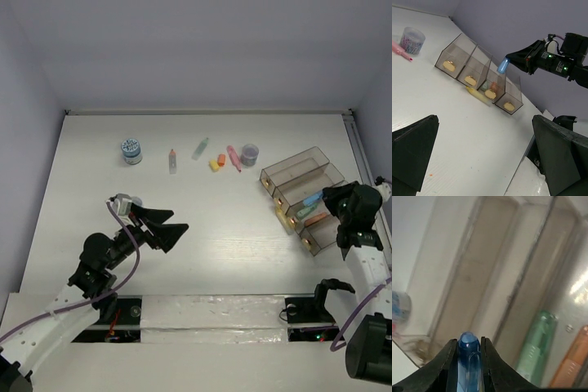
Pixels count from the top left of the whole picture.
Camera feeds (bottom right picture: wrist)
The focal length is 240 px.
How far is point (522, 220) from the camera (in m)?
0.282
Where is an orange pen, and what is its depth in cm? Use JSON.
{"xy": [574, 357], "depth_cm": 21.7}
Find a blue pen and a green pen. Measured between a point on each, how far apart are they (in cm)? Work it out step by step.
Blue pen: at (468, 378), depth ≈ 15.0 cm
Green pen: at (538, 345), depth ≈ 24.3 cm
Gap across the image ≈ 6.7 cm
Depth gap = 24.3 - 15.0 = 9.3 cm
Straight-line distance = sqrt(gap across the image^2 + depth gap^2) = sqrt(6.7^2 + 9.3^2) = 11.5 cm
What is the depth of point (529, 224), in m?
0.276
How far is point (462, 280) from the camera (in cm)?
27.2
